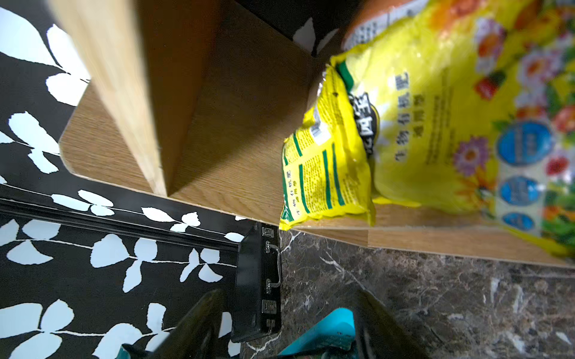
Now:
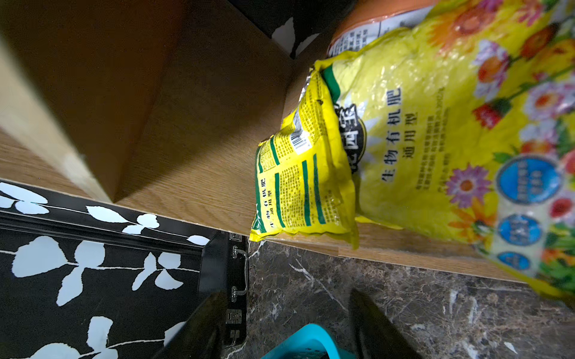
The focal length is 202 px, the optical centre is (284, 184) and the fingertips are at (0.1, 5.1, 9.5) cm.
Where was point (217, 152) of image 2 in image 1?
[248, 150]
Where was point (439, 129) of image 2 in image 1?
[445, 106]
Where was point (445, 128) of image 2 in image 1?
[450, 104]
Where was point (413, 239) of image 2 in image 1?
[430, 215]
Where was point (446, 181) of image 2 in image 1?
[453, 153]
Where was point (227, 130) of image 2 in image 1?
[255, 130]
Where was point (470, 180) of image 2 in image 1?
[474, 150]
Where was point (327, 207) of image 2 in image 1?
[346, 189]
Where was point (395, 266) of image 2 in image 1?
[429, 255]
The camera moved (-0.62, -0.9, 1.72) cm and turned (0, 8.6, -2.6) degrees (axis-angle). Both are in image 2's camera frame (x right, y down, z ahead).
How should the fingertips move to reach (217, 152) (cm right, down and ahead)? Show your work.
Match in image 1: (248, 150)
Lens distortion: small
Corrected for the turn = (248, 150) rotated by (0, -8.6, 2.6) degrees = (217, 146)
Parallax in y = 146 - 152 = -6 px, too small to triangulate
Estimated depth ≈ 22.2 cm
Right of the camera ≈ -7.4 cm
Down from the camera ≈ -3.3 cm
Offset = (right, down, depth) - fingertips = (-7.4, -3.3, 22.2) - (0.1, 5.1, 9.5) = (-7.5, -8.4, 12.7) cm
Between the fingers? no
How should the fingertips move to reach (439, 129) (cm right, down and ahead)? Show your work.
Match in image 1: (445, 106)
Lens distortion: small
Corrected for the turn = (445, 106) rotated by (0, -8.6, 2.6) degrees = (403, 120)
Parallax in x = 403 - 439 = -36 px
Pixels from centre = 403 - 284 = 119 px
Depth = (focal length · move right - pixels from centre · move ahead) / parallax = (202 · (-0.62) - 119 · 1.72) / (-36) = (-125.24 - 204.68) / (-36) = -329.92 / (-36) = 9.2 cm
Right of the camera = (x - centre x) · depth / focal length = (439 - 284) · 9.2 / 202 = 7.1 cm
Down from the camera = (y - centre y) · depth / focal length = (129 - 184) · 9.2 / 202 = -2.5 cm
Offset = (right, down, depth) - fingertips = (7.1, -2.5, 9.2) - (0.1, 5.1, 9.5) = (7.0, -7.6, -0.3) cm
Between the fingers? no
